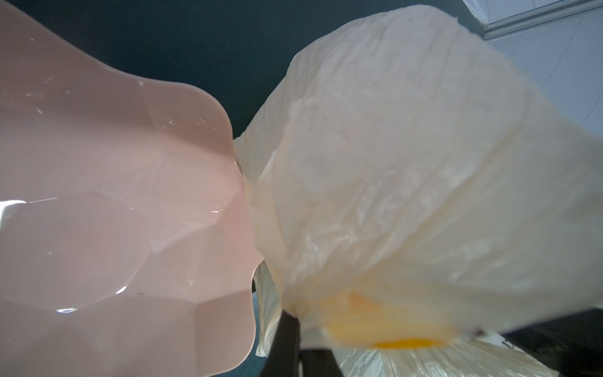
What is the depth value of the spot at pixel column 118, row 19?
Around 14.6 centimeters
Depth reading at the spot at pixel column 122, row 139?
Around 13.9 centimeters
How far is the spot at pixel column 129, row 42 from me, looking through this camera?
Around 15.1 centimeters
